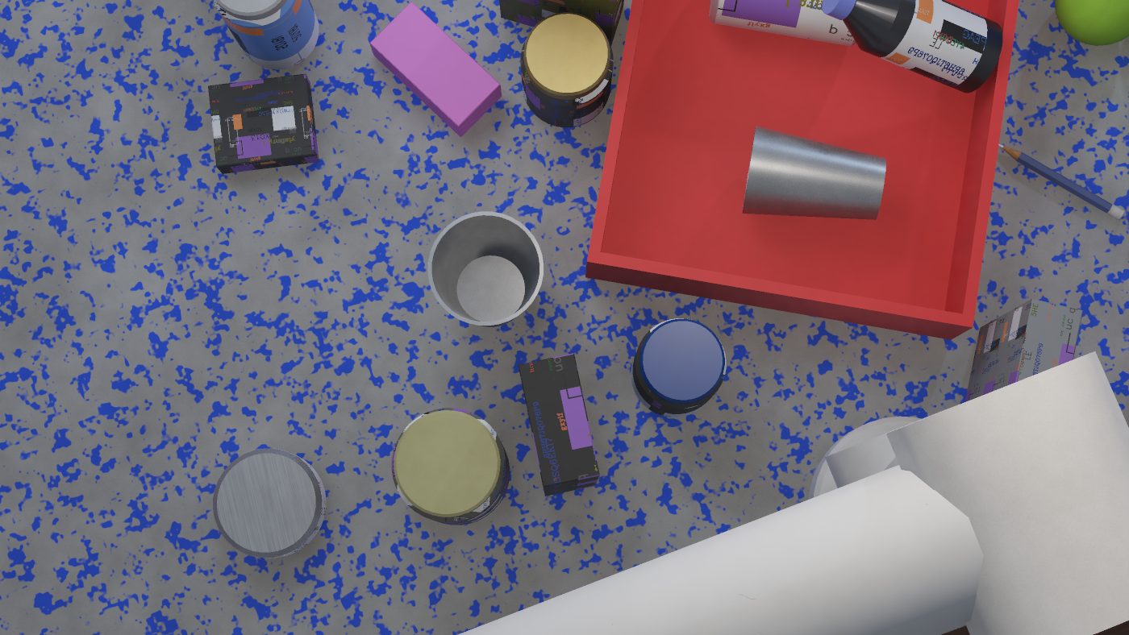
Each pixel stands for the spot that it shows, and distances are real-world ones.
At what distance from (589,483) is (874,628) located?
520 mm

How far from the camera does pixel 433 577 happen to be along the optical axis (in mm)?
1374

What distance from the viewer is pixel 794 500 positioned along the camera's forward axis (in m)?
1.38

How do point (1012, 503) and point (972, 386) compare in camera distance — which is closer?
point (1012, 503)

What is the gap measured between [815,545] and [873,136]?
2.190 feet

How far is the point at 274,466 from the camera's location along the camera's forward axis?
1351 mm

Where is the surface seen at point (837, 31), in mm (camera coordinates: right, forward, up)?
(218, 1385, 228)

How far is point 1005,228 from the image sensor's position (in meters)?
1.41

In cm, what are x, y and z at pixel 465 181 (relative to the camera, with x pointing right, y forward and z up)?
(-8.1, 141.8, 11.1)

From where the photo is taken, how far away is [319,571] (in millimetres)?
1374

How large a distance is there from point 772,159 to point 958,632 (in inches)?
37.81

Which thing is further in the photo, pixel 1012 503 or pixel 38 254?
pixel 38 254

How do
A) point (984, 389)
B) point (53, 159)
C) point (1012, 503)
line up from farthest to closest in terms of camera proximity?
point (53, 159)
point (984, 389)
point (1012, 503)

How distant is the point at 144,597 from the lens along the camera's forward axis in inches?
53.97

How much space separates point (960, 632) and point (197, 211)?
113.7 centimetres

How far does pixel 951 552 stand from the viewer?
804 millimetres

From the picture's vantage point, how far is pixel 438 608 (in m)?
1.37
